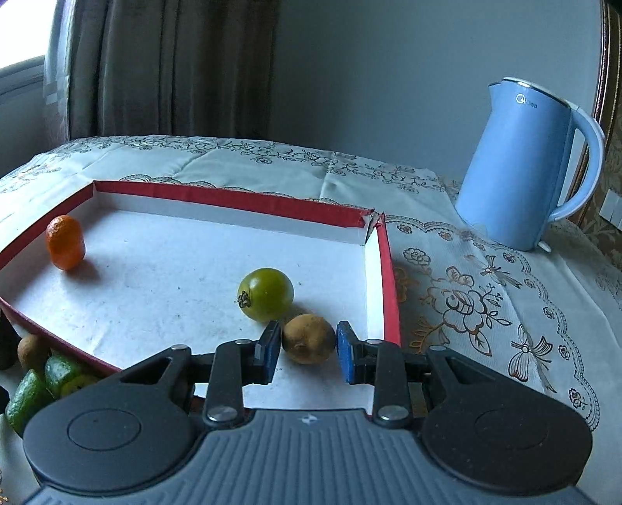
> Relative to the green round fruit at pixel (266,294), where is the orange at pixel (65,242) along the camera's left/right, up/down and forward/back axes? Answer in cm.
left by 16.5 centimetres; up by 3.4 centimetres; back by 0.0 centimetres
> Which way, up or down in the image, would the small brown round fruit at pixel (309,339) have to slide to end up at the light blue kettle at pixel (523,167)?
up
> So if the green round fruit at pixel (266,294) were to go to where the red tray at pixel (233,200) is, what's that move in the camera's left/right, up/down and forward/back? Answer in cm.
left by 4.5 centimetres; up by 7.5 centimetres; forward by 9.2 centimetres
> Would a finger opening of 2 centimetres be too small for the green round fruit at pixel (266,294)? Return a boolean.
true
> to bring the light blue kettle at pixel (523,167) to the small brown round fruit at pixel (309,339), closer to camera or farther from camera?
closer
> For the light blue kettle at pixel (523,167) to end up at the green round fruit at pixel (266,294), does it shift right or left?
left
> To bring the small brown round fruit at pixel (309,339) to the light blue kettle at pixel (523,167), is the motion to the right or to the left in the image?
right
